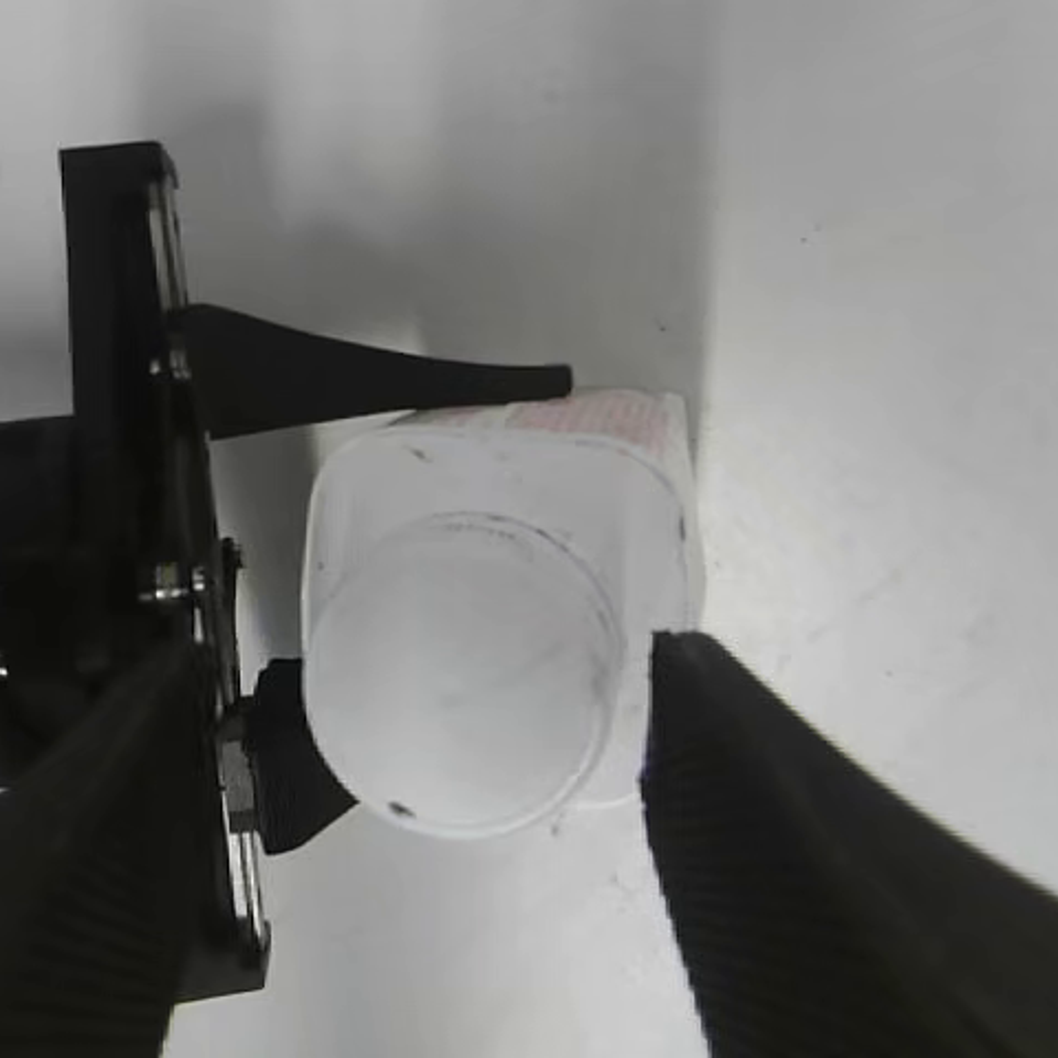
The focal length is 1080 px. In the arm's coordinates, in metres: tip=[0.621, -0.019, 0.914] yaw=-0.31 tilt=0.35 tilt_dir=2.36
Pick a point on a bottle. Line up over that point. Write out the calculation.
Bottle: at (494, 508)
Spot straight below the gripper: (438, 707)
Error right in the picture ~ 0.001 m
Error up in the picture ~ 0.017 m
Picture right, in the arm's axes = (cos(yaw), sin(yaw)) = (cos(-0.31), sin(-0.31)) = (0.952, -0.305)
Picture up, in the arm's axes = (-sin(yaw), cos(yaw)) = (0.305, 0.952)
Move = error right * picture right + error up * picture up = 0.001 * (0.952, -0.305) + 0.017 * (0.305, 0.952) = (0.006, 0.016) m
Target = tip + move = (0.621, -0.019) + (0.006, 0.016) = (0.627, -0.003) m
Length of the move = sqrt(0.006**2 + 0.016**2) = 0.017 m
Lined up to begin with (within 0.02 m)? 0.017 < 0.02, so yes
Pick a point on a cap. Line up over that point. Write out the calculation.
Cap: at (466, 673)
Spot straight below the gripper: (438, 707)
Error right in the picture ~ 0.003 m
Error up in the picture ~ 0.004 m
Picture right, in the arm's axes = (cos(yaw), sin(yaw)) = (cos(-0.31), sin(-0.31)) = (0.952, -0.305)
Picture up, in the arm's axes = (-sin(yaw), cos(yaw)) = (0.305, 0.952)
Move = error right * picture right + error up * picture up = 0.003 * (0.952, -0.305) + 0.004 * (0.305, 0.952) = (0.004, 0.003) m
Target = tip + move = (0.621, -0.019) + (0.004, 0.003) = (0.625, -0.016) m
Length of the move = sqrt(0.004**2 + 0.003**2) = 0.005 m
Lined up to begin with (within 0.02 m)? 0.005 < 0.02, so yes
